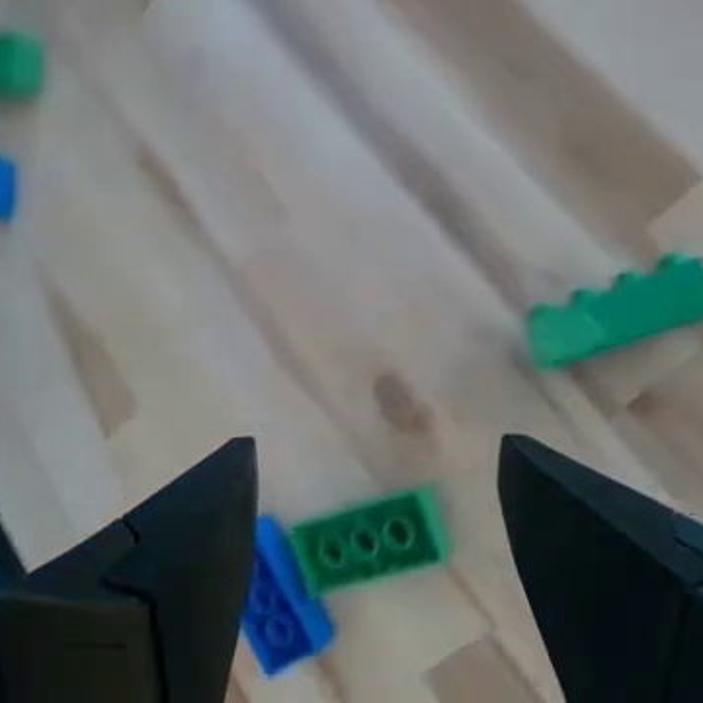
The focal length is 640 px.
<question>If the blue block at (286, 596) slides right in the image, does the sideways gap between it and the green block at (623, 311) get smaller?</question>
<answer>Yes</answer>
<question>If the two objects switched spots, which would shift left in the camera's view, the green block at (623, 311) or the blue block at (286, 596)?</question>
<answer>The green block</answer>
